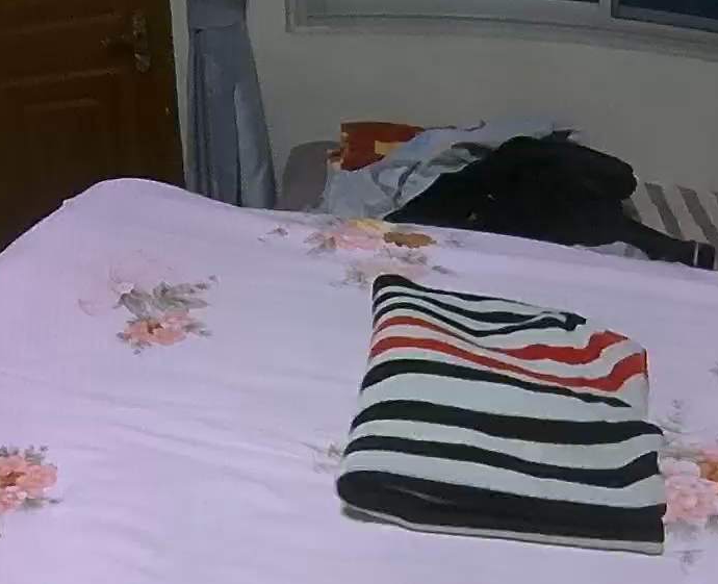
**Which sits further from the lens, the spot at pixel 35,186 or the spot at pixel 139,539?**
spot at pixel 35,186

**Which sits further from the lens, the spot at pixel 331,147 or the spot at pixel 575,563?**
spot at pixel 331,147

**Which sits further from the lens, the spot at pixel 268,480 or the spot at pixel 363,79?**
spot at pixel 363,79

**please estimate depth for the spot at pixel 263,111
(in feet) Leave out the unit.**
7.4

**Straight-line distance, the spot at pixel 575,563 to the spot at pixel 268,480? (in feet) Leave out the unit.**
0.7

